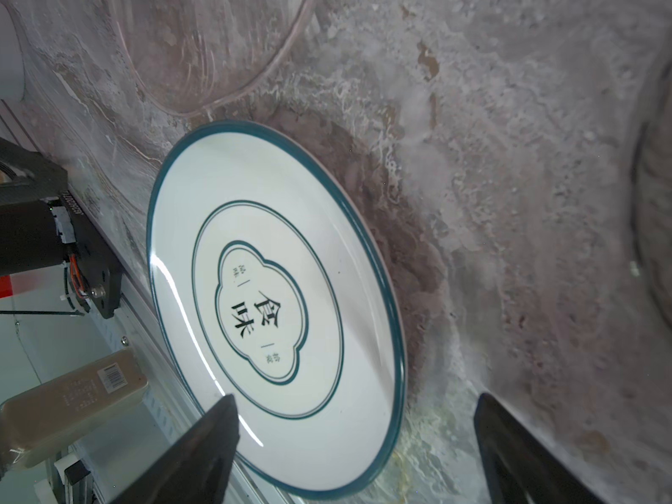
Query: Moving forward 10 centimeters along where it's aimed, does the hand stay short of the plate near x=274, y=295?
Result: nope
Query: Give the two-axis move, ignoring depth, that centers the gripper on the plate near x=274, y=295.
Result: 4.1 centimeters to the left, then 0.3 centimeters up
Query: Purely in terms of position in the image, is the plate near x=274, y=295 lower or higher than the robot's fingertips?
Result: higher
